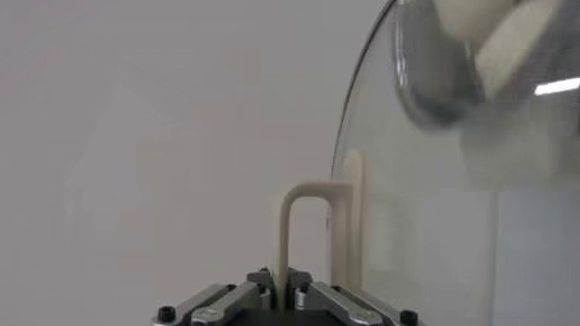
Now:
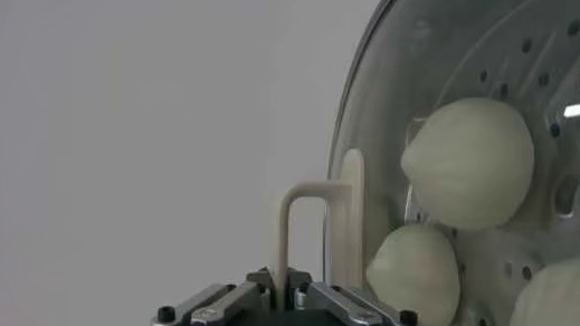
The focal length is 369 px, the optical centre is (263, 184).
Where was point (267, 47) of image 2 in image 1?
out of view
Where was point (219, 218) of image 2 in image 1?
[283, 62]
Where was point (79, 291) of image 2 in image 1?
[161, 134]
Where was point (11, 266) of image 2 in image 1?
[104, 113]
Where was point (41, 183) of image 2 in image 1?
[127, 39]
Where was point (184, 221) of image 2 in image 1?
[252, 67]
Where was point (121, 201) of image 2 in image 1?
[195, 52]
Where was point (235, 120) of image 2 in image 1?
out of view
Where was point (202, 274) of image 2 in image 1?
[269, 114]
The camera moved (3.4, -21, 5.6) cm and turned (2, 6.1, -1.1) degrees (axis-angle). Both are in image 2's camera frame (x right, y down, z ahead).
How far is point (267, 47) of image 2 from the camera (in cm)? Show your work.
Match in image 1: out of view, so can't triangulate
Depth ≈ 48.7 cm
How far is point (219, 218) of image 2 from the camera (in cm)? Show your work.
Match in image 1: (283, 62)
Lens distortion: small
Without the rotation = (283, 62) rotated by (-2, -6.1, 1.1) degrees = (246, 76)
Disparity in y = 76 − 218 = -142 px
Pixels from centre = 76 − 184 = -108 px
Depth = (focal length × move down − pixels from centre × move ahead) / disparity = (369 × (-21) − (-108) × 5.6) / (-142) = (-7749 − (-604.8)) / (-142) = -7144.2 / (-142) = 50.3 cm
